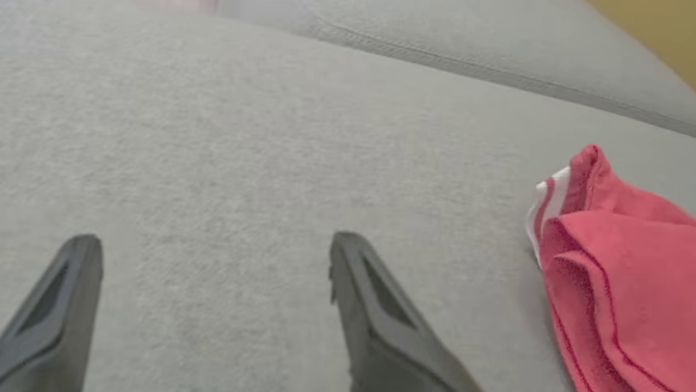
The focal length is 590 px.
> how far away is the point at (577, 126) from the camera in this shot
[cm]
43.2 cm
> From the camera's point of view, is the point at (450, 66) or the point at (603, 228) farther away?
The point at (450, 66)
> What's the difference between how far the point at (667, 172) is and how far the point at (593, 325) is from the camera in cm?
18.3 cm
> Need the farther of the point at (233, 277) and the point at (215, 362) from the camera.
The point at (233, 277)
